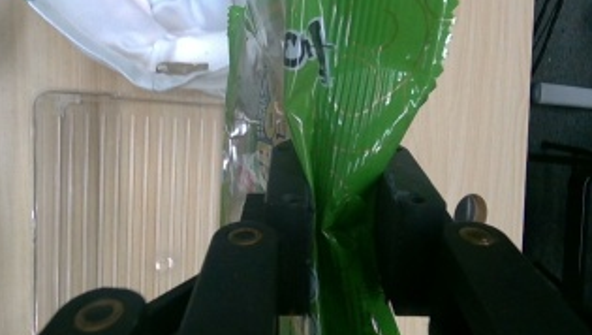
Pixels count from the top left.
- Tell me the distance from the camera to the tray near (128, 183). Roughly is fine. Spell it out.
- three hundred eleven millimetres
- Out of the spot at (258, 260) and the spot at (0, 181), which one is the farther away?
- the spot at (0, 181)
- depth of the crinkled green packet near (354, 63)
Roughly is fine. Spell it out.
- eighty-two millimetres
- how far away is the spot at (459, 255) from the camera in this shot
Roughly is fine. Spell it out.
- sixty-seven millimetres
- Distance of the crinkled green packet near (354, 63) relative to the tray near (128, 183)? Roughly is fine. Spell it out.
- two hundred seventy millimetres
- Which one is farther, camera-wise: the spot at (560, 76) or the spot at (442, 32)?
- the spot at (560, 76)
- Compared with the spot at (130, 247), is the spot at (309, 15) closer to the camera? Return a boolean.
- true
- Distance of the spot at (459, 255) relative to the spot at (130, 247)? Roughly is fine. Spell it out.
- two hundred ninety-seven millimetres
